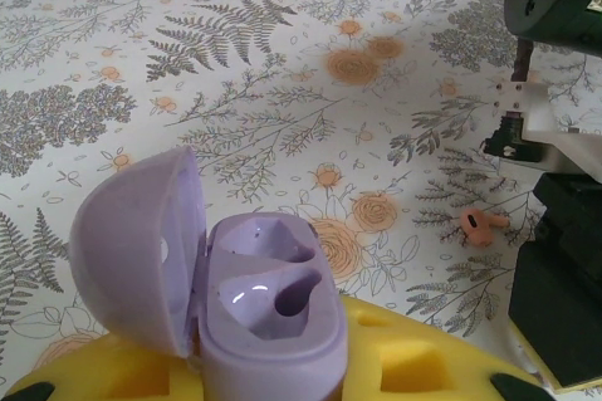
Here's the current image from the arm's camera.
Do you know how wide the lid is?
2.2 cm
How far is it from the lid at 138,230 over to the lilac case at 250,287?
2.0 cm
